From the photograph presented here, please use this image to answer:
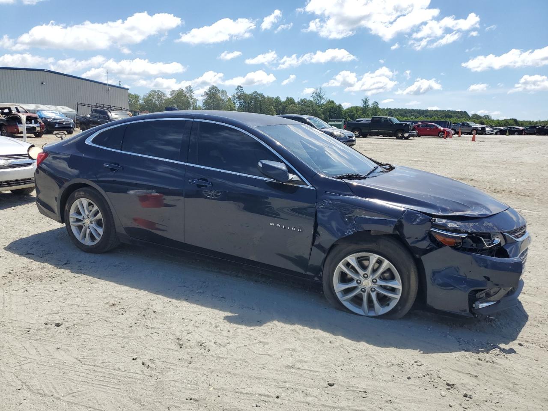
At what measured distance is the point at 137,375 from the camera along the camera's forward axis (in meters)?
2.78

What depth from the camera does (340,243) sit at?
360cm

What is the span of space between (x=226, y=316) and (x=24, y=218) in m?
4.58

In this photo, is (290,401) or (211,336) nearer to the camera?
(290,401)

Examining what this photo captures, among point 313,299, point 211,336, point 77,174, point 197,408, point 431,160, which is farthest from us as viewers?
point 431,160

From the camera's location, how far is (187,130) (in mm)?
4402

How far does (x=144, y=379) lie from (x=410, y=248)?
215 cm

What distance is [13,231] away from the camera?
5.87 metres

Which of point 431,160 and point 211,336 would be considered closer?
point 211,336

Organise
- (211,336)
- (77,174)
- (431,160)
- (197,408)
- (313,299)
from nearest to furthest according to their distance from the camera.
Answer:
(197,408)
(211,336)
(313,299)
(77,174)
(431,160)

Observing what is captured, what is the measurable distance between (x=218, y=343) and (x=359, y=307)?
1245mm

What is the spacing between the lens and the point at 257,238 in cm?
390

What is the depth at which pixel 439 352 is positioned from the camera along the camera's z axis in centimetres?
315

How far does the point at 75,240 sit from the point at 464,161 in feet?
52.9

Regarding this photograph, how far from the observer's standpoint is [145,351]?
120 inches

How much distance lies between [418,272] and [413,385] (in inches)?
37.3

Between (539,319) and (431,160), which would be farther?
(431,160)

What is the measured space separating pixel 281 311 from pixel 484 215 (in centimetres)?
185

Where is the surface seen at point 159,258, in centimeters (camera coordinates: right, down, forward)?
(-131, 61, 493)

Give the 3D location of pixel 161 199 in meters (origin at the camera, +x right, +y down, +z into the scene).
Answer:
(-1.14, -0.06, 4.34)

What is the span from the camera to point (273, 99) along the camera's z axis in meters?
73.7

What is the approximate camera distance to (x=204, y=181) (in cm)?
412

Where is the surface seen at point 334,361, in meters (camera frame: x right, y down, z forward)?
(0.42, 1.08, 2.99)
